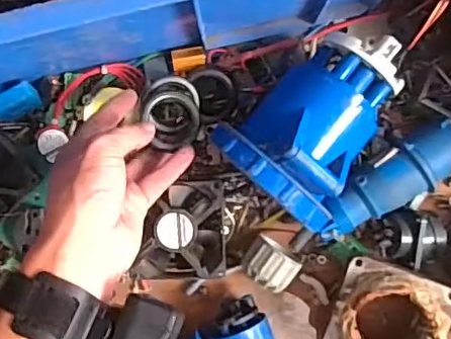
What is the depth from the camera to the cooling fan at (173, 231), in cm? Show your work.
Edge pixels: (207, 181), (206, 278)
Physical span across the view ~ 8.1 cm
Span in the image = sqrt((207 - 206)**2 + (278 - 181)**2) = 97 px
Focal length ~ 570 px
Depth = focal length * physical span / span in the image = 570 * 8.1 / 97 = 47.6 cm
